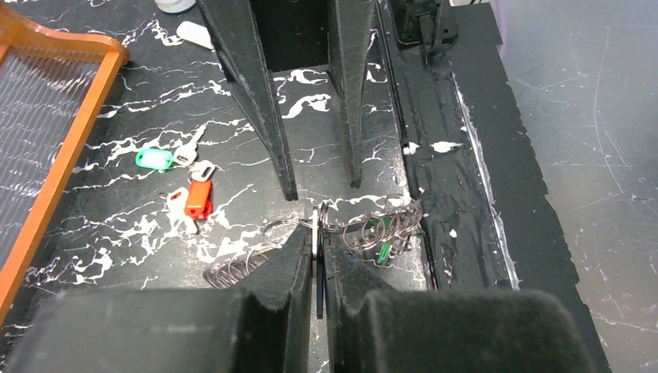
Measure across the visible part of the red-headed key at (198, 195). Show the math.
True size ≈ 4.1 cm
Edge pixels: (198, 181), (198, 219)
Size in the image = 219 − 181 = 38 px
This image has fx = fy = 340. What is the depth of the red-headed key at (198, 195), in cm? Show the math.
Depth = focal length × true size ÷ size in the image = 340 × 4.1 ÷ 38 = 36.7 cm
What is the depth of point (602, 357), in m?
0.27
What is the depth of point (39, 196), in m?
0.35
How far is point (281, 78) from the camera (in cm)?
39.4
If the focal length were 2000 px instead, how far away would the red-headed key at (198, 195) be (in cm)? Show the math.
Depth = focal length × true size ÷ size in the image = 2000 × 4.1 ÷ 38 = 215.8 cm
